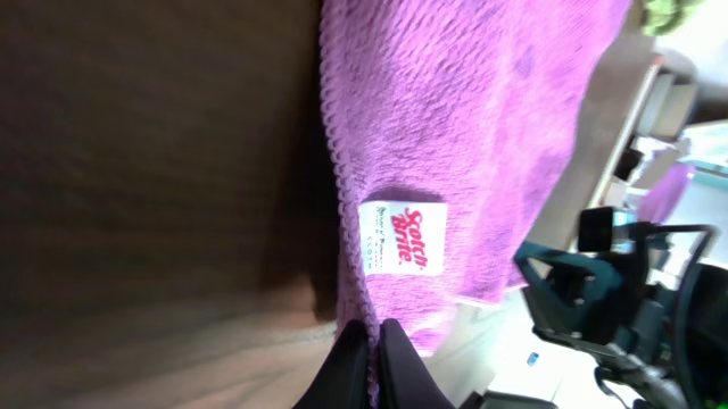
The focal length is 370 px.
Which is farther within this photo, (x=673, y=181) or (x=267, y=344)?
(x=673, y=181)

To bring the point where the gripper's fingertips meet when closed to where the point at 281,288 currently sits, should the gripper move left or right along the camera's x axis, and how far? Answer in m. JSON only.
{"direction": "left", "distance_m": 0.022}

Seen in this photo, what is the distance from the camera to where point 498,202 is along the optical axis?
20.5 cm

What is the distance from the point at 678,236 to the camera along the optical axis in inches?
11.63

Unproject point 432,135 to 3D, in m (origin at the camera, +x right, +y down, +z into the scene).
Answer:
(0.022, -0.023, 0.123)

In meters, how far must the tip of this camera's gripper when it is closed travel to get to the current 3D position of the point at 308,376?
0.05

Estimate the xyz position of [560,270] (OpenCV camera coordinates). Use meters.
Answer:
(0.160, 0.054, 0.304)

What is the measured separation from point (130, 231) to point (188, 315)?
0.03 meters

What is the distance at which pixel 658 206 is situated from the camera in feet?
4.62

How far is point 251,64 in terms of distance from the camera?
6.9 centimetres

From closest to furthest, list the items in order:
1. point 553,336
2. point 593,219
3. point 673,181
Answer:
1. point 553,336
2. point 593,219
3. point 673,181

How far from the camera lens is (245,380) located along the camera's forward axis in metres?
0.10

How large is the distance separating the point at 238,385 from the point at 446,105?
0.10 m

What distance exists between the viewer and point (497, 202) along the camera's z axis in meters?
0.20

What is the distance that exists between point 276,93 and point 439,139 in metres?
0.07

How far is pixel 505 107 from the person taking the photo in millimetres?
164

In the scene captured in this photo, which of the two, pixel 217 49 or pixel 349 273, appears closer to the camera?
pixel 217 49

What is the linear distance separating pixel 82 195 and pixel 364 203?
71 mm

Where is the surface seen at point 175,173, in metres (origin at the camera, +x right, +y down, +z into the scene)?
(-0.034, -0.006, 0.065)

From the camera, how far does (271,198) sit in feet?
0.28

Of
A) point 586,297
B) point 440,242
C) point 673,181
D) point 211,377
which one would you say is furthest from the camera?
point 673,181

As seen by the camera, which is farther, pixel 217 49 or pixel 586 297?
pixel 586 297

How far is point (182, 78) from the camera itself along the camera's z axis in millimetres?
60

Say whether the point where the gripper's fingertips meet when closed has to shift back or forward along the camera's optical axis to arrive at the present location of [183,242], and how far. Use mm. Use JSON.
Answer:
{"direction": "back", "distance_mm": 24}

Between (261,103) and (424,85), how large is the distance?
0.06 meters

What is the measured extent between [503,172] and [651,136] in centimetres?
114.5

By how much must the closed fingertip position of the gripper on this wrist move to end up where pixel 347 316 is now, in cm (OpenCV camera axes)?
(-0.4, -0.3, 0.7)
